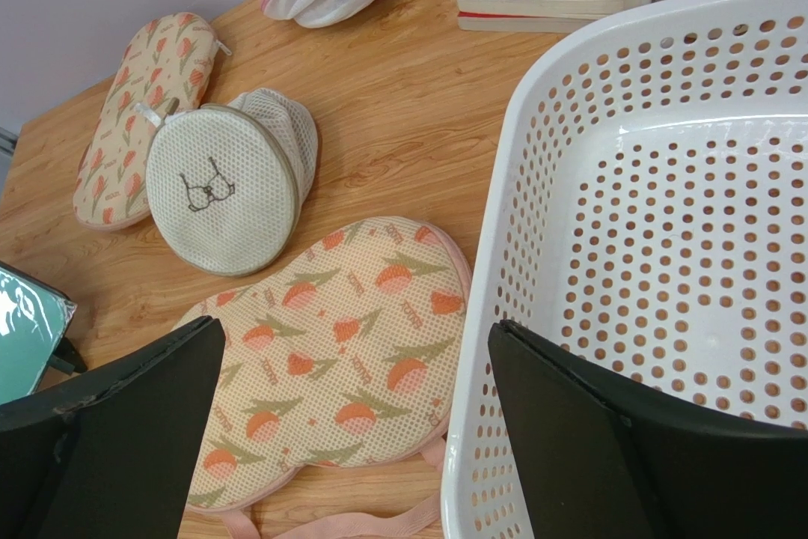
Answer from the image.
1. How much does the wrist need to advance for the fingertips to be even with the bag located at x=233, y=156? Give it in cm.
26.2 centimetres
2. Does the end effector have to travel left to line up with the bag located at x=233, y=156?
Yes
